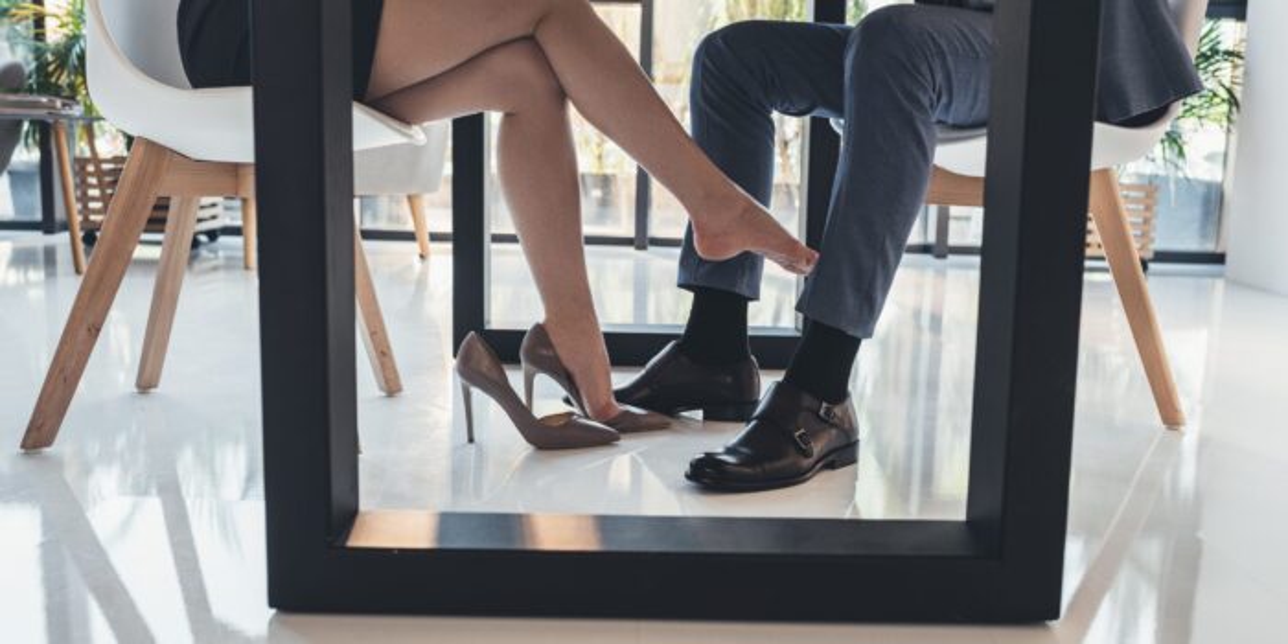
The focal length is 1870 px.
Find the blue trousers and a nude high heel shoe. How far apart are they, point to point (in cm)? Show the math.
Blue trousers: pixel (878, 135), depth ≈ 252.3 cm
Nude high heel shoe: pixel (519, 414), depth ≈ 276.6 cm
Offset across the image ≈ 63.5 cm
Depth offset = 276.6 - 252.3 = 24.3 cm
Distance = √(offset across the image² + depth offset²) = √(63.5² + 24.3²) = 68.0 cm
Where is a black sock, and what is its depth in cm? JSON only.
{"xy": [823, 363], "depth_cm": 254.9}
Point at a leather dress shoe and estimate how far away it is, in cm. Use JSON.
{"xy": [782, 444], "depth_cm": 254.2}
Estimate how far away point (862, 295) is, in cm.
248.4
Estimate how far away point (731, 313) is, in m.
3.005
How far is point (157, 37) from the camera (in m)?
3.093
